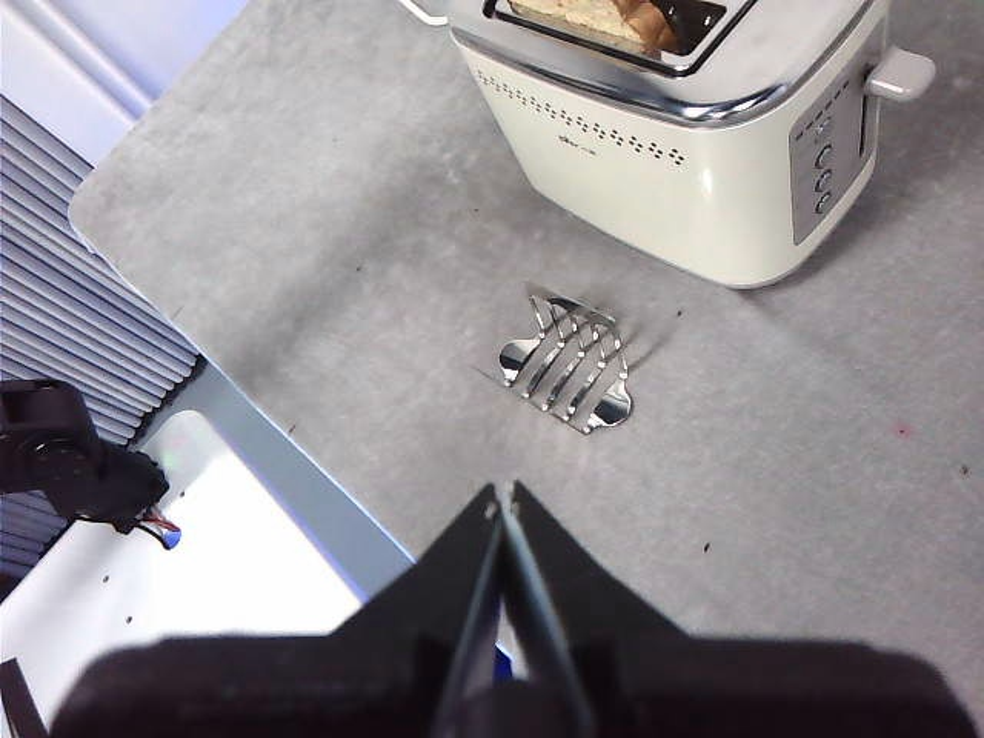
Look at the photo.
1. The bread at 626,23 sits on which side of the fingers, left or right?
Right!
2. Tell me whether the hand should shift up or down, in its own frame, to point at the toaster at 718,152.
It's up.
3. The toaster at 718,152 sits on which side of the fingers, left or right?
Right!
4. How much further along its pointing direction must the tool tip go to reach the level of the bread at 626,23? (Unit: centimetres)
The bread at 626,23: 29.2 cm.
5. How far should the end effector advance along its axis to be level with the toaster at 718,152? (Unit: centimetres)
The toaster at 718,152: 25.9 cm.
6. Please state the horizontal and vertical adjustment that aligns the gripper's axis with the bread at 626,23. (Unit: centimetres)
The gripper should go 6.2 cm to the right and 10.7 cm up.
